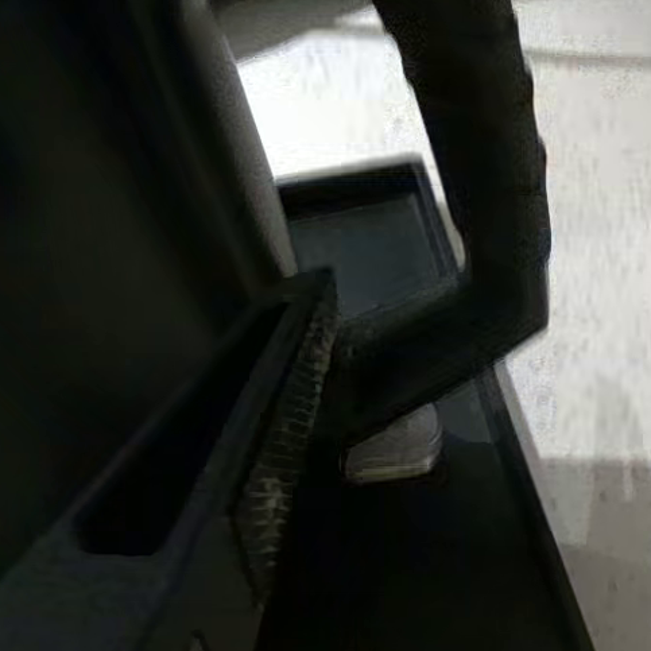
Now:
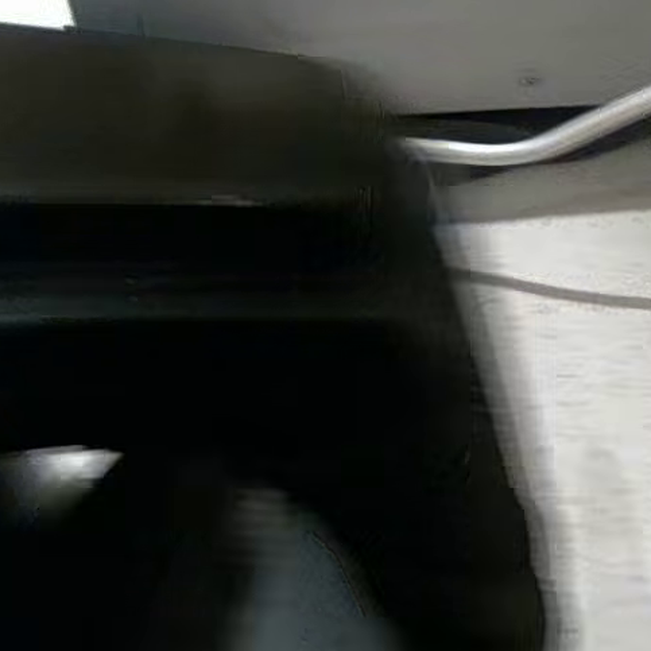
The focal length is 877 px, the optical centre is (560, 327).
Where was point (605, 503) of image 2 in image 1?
[587, 209]
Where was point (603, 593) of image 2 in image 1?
[586, 269]
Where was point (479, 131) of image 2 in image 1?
out of view
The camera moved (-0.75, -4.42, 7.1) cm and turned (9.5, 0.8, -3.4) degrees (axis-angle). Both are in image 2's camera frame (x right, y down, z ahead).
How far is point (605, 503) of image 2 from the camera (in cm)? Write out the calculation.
Match in image 1: (587, 209)
Lens distortion: small
With the camera's turn undone = (587, 209) rotated by (-9.5, -0.8, 3.4) degrees = (577, 356)
Parallax in y = 356 - 503 = -147 px
Pixels from centre = 356 - 327 = 29 px
Depth = (focal length * move down - pixels from centre * move ahead) / parallax = (877 * (-4.42) - 29 * 7.1) / (-147) = (-3876.34 - 205.9) / (-147) = -4082.24 / (-147) = 27.8 cm
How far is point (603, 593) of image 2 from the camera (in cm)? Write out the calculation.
Match in image 1: (586, 269)
Lens distortion: small
With the camera's turn undone = (586, 269) rotated by (-9.5, -0.8, 3.4) degrees = (573, 416)
Parallax in y = 416 - 593 = -177 px
Pixels from centre = 416 - 327 = 89 px
Depth = (focal length * move down - pixels from centre * move ahead) / parallax = (877 * (-4.42) - 89 * 7.1) / (-177) = (-3876.34 - 631.9) / (-177) = -4508.24 / (-177) = 25.5 cm
